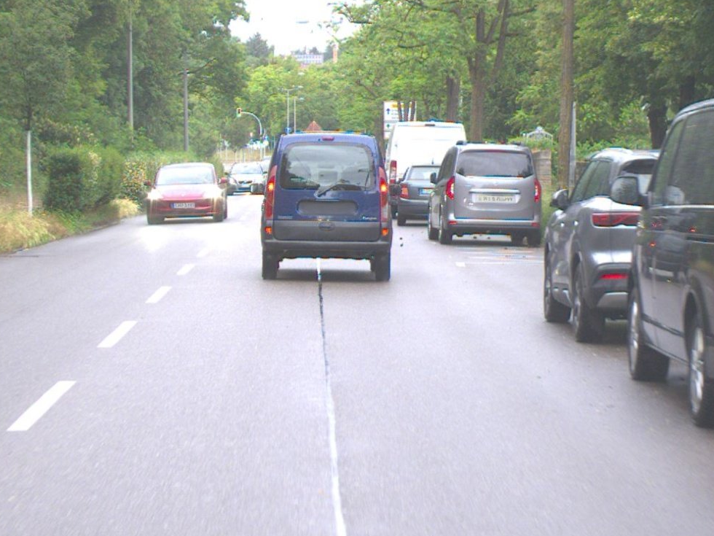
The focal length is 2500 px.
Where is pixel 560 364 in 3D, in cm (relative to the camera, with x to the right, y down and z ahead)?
(150, 71, 1847)

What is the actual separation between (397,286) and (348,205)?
1.44m

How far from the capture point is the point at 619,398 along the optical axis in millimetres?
15963

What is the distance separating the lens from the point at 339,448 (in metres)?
13.1

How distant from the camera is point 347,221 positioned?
29952mm

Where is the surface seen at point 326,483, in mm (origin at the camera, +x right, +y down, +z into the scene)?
(-142, 995, 11670)

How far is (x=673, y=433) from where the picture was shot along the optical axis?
1404 centimetres

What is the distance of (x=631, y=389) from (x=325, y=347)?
359 cm

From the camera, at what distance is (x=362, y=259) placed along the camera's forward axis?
1214 inches

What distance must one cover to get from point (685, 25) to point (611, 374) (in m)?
31.6

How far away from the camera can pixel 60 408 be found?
15019 mm

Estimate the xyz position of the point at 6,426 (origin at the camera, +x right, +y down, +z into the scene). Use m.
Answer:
(-2.00, 0.89, 14.23)

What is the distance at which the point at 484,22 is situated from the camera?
76.9 meters

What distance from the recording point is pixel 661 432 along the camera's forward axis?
46.5 ft

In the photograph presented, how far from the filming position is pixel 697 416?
14.9 metres
